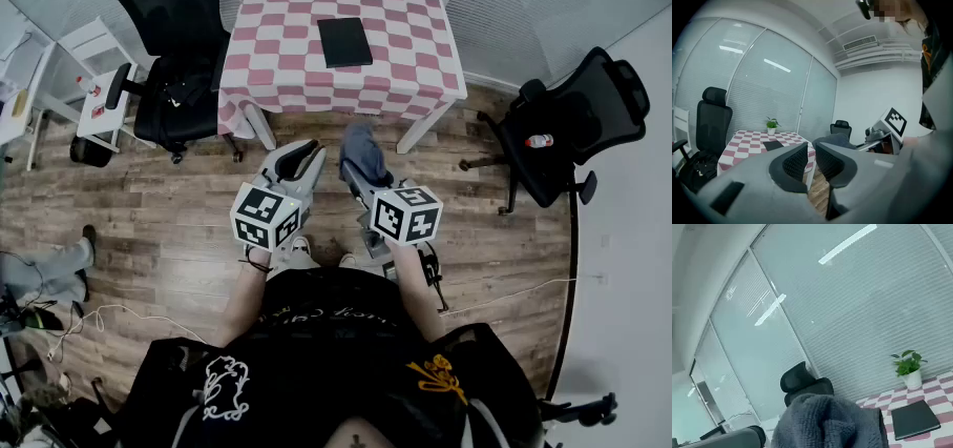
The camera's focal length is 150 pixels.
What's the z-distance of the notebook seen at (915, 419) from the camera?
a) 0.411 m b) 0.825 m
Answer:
a)
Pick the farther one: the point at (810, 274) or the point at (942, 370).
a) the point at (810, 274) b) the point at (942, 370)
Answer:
a)
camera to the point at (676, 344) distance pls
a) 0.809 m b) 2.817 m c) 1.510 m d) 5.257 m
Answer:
b)
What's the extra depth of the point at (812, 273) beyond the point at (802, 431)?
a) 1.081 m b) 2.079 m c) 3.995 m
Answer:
a)
